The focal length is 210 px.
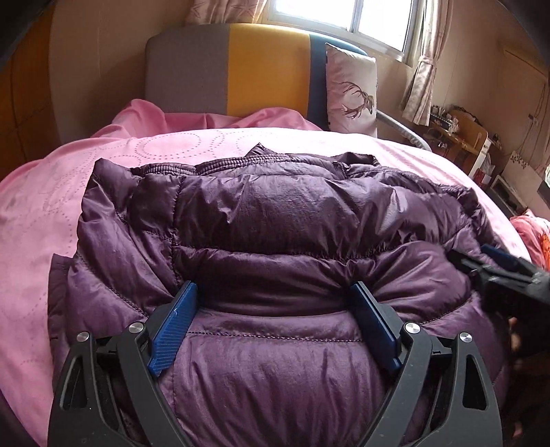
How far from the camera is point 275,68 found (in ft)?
2.41

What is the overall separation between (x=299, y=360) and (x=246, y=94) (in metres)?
0.95

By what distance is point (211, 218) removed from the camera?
0.376 feet

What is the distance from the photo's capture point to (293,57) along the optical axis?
720 mm

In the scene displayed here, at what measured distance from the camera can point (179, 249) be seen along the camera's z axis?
0.11m

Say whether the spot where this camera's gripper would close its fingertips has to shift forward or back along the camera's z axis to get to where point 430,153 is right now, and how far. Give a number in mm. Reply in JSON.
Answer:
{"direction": "forward", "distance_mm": 343}

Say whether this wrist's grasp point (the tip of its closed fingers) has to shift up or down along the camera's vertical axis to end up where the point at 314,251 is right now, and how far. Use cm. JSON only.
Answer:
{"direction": "up", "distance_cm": 2.3}

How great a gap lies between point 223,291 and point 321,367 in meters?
0.06

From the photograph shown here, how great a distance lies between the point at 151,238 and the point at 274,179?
8.5 cm

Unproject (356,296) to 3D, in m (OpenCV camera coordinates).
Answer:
(0.042, 0.035, 0.101)

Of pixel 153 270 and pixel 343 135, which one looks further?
pixel 343 135

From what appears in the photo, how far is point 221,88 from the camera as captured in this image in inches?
28.57

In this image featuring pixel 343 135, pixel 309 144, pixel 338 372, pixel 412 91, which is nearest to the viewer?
pixel 338 372

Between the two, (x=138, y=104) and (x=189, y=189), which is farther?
(x=138, y=104)

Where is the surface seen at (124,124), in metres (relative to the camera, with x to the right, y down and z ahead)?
(-0.484, -0.338, 0.490)

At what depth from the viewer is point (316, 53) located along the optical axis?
2.359 ft

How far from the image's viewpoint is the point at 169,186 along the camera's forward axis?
0.13 meters

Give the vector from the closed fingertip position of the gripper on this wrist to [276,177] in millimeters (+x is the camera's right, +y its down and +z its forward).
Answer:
(1, -68, 4)

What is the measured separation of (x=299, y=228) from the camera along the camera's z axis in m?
0.11

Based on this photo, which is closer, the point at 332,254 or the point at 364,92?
the point at 332,254

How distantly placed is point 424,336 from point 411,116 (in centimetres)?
171.4

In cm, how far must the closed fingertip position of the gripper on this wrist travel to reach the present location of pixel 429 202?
14.2

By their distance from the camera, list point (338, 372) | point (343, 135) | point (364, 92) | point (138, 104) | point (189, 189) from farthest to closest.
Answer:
point (364, 92) → point (138, 104) → point (343, 135) → point (189, 189) → point (338, 372)

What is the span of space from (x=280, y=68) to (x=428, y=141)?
141.8 cm

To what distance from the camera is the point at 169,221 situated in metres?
0.12

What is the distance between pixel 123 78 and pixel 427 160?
1338mm

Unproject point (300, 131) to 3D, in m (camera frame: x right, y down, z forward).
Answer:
(0.049, -0.197, 0.393)
